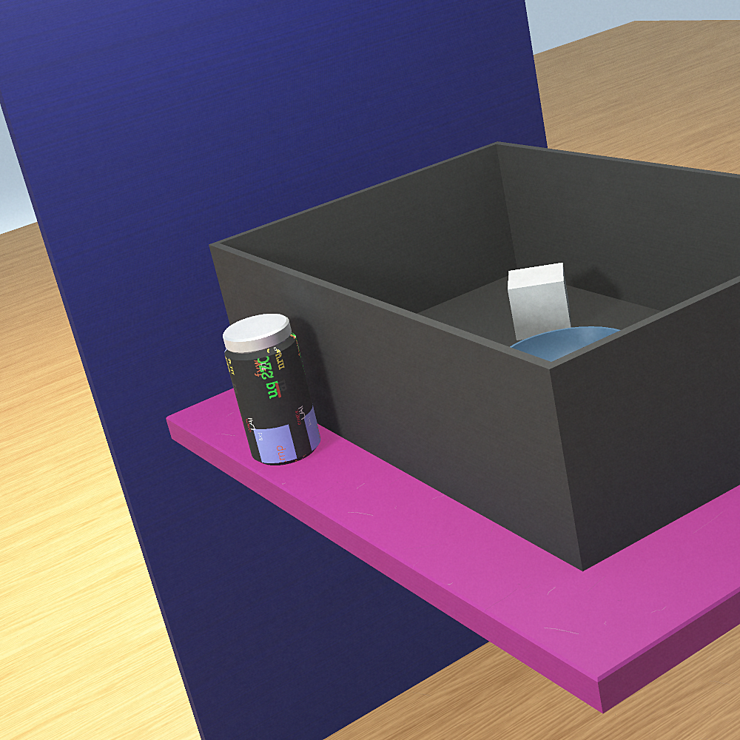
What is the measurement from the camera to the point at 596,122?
5141mm

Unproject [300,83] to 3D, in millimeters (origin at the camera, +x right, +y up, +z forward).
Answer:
(-91, 372, 1654)

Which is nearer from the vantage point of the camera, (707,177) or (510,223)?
(707,177)

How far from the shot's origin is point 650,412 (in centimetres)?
96.7

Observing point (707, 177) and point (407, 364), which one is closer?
point (407, 364)

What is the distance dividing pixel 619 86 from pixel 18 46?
4561 mm

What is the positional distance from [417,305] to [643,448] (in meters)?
0.616

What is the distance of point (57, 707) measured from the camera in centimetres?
213.7

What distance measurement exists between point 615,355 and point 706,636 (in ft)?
0.688

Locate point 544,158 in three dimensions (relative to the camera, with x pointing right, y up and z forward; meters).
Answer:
(0.203, 0.246, 1.485)

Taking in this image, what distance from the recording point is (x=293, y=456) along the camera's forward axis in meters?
1.240

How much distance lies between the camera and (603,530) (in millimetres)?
971

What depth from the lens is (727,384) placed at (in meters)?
1.004

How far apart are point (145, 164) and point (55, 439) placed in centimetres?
178.9

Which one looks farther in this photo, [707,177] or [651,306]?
[651,306]

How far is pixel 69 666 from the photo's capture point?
7.361 feet

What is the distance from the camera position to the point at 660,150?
4.555 m
